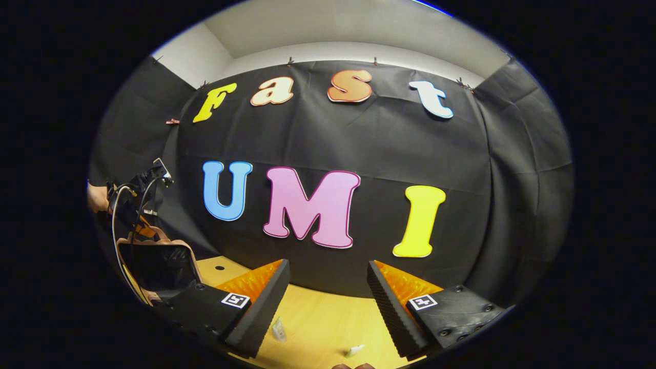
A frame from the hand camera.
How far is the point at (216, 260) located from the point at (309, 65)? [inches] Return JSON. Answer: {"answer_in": 54.5}
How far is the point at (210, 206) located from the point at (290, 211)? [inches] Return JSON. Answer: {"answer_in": 17.8}
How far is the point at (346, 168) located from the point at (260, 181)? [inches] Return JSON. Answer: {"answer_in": 13.8}
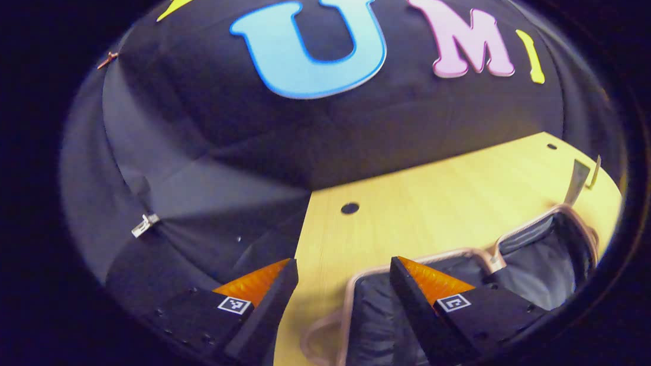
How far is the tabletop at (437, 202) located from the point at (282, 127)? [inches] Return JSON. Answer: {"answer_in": 17.2}
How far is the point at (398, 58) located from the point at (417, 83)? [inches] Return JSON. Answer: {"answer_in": 3.3}
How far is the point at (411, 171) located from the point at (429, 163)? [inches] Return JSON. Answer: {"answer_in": 2.6}
